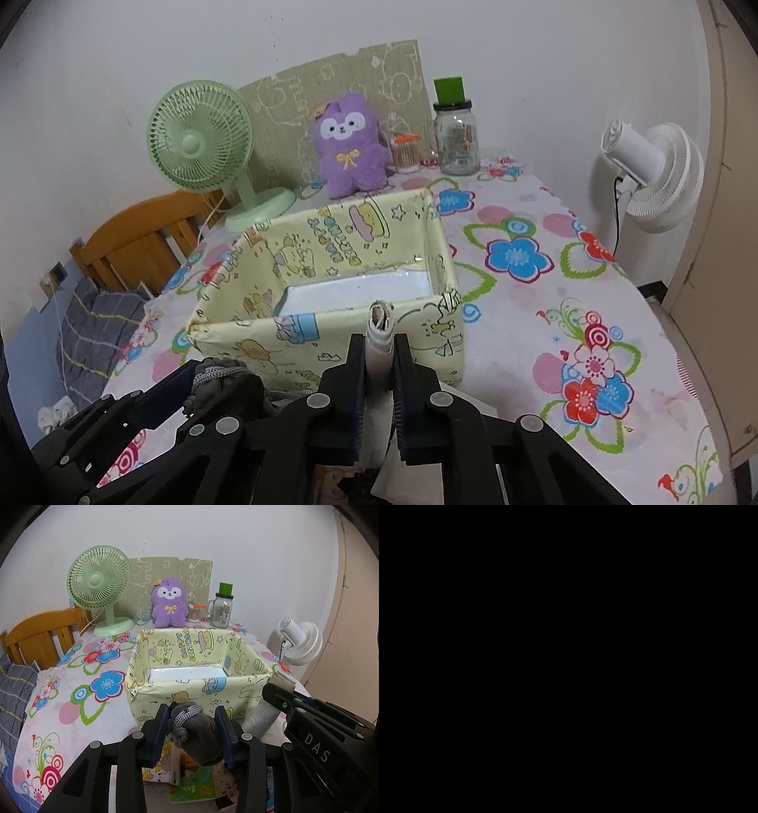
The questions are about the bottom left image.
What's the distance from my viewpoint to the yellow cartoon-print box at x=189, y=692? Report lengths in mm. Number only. 157
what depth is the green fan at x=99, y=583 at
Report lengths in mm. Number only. 299
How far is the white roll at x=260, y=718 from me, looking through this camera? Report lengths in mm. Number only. 134
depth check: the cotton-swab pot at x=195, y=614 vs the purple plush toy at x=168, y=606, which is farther cotton-swab pot
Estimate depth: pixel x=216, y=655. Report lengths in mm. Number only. 313
